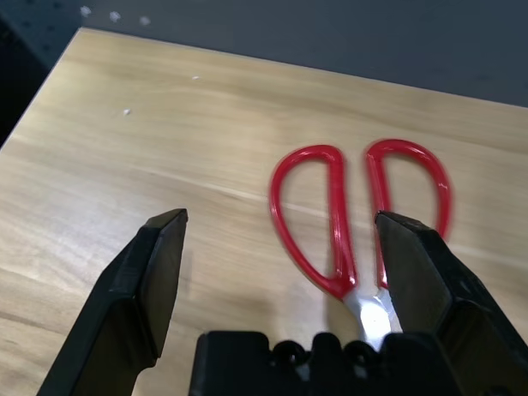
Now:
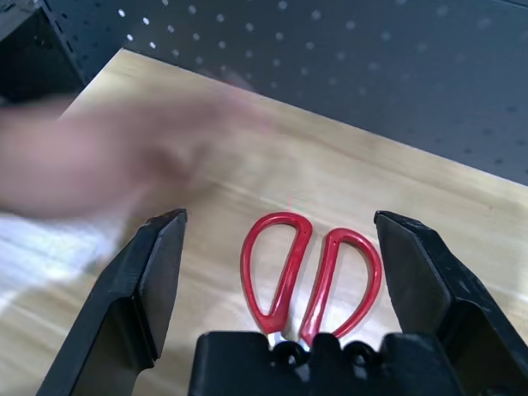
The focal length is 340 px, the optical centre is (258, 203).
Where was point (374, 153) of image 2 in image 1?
[430, 117]
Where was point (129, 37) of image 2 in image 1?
[86, 9]
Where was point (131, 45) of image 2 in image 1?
[91, 22]
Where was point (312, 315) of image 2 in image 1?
hidden
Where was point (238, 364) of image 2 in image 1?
on the gripper
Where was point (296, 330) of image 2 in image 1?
hidden
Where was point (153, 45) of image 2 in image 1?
[115, 15]
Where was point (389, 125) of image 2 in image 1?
[450, 74]
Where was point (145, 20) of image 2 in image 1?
out of view
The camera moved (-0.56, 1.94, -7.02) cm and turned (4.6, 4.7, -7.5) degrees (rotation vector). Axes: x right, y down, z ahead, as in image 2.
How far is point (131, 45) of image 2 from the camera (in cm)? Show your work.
Match in image 1: (91, 22)
Lens distortion: small
Corrected for the turn = (91, 22) rotated by (-4.6, -4.7, 7.5) degrees = (87, 27)
Shift in x = 87 - 131 = -44 px
Pixels from centre = 87 - 258 = -171 px
Depth = (focal length * move right - pixels from centre * move ahead) / shift = (340 * (-0.56) - (-171) * (-7.02)) / (-44) = (-190.4 - 1200.42) / (-44) = -1390.82 / (-44) = 31.6 cm
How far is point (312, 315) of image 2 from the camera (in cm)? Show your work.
Match in image 1: hidden, so can't triangulate
Depth by eye ~ 21.7 cm
